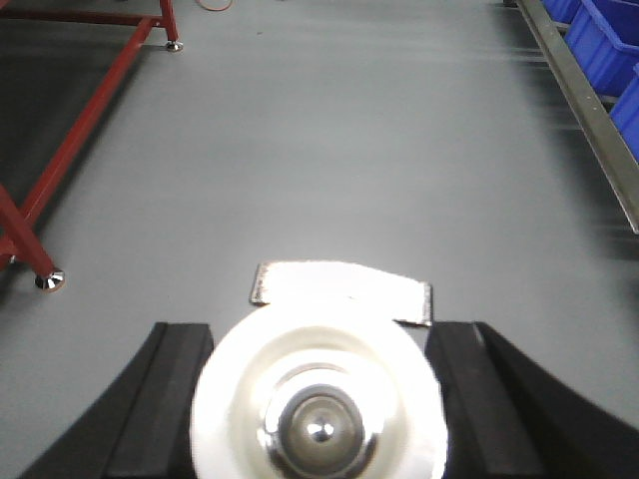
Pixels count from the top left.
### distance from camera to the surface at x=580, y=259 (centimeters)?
approx. 151.0 centimeters

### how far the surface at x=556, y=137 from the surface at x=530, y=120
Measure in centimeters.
approx. 12.2 centimeters

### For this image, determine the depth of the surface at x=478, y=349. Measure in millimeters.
approx. 112 millimeters

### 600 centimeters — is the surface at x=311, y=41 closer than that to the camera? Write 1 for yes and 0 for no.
1

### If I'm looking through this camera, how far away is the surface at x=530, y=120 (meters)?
approx. 1.939 meters

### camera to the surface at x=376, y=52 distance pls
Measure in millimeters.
approx. 2224 millimeters

